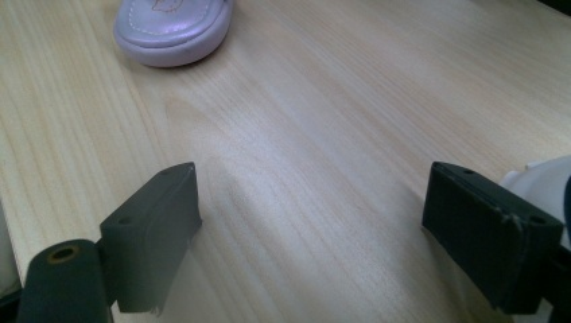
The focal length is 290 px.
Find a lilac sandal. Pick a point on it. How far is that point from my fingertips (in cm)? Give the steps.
Where the fingertips would meet: at (308, 178), depth ≈ 11.2 cm
Lilac sandal: at (171, 31), depth ≈ 13.1 cm
Ahead = object depth - fingertip depth = 13.1 - 11.2 = 1.9 cm
Right of the fingertips ≈ -6.0 cm
Down from the fingertips ≈ -6.5 cm
Total distance = √(ahead² + right² + down²) = √(1.9² + (-6.0)² + (-6.5)²) = 9.0 cm
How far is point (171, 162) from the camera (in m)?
0.116
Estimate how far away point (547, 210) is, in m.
0.067
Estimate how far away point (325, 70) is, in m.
0.139
